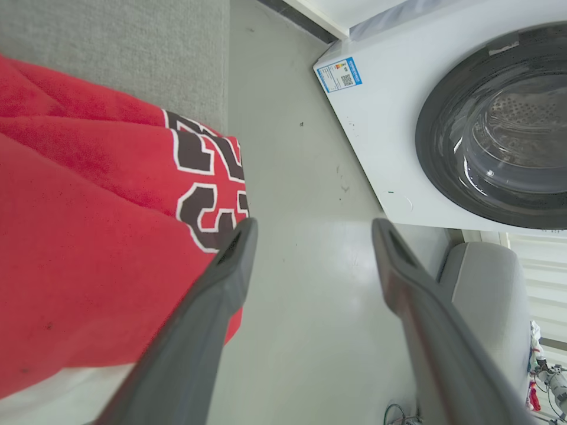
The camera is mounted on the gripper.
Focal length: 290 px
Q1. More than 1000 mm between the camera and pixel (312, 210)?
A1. No

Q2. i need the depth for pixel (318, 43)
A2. Around 804 mm

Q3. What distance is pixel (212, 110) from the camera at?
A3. Around 217 mm

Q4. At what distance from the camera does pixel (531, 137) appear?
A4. Around 590 mm

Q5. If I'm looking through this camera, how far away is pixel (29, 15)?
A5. Around 127 mm

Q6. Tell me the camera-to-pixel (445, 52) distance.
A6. Around 555 mm

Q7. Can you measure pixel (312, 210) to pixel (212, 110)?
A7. Around 552 mm

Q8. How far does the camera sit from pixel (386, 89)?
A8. Around 695 mm

